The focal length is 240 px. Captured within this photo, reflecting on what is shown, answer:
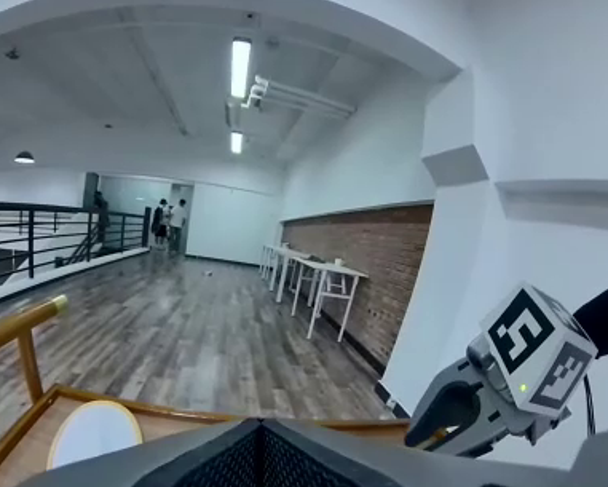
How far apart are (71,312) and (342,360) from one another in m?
2.582

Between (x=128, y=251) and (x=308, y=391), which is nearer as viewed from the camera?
(x=308, y=391)

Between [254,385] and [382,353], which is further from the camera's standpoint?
[382,353]

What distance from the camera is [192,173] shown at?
5.327m

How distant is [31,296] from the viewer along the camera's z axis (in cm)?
154.9

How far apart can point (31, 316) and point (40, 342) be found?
177.0cm

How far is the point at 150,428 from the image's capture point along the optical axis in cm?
21.0

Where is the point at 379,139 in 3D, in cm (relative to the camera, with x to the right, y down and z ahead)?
(77.7, -107.6, 252.6)

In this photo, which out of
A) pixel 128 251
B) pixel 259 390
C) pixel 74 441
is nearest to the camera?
pixel 74 441

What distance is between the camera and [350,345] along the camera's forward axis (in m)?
2.387

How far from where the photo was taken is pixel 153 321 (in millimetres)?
1866

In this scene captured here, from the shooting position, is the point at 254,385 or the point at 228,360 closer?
the point at 254,385

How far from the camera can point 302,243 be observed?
4.803 m

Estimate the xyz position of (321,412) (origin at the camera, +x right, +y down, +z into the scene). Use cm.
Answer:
(13.9, 97.5, 120.9)

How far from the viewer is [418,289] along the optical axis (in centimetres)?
153.4

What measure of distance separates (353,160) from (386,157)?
28.32 inches

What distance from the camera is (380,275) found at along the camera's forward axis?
229.9cm

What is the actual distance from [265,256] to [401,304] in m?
3.948

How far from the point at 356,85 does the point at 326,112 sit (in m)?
0.534

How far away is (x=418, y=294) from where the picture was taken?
1521 millimetres

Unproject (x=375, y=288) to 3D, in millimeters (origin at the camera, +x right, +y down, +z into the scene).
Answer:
(698, 410, 2320)

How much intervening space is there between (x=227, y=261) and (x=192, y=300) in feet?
9.705

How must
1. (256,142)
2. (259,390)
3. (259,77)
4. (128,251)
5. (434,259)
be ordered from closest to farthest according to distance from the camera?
(259,390) < (434,259) < (259,77) < (128,251) < (256,142)
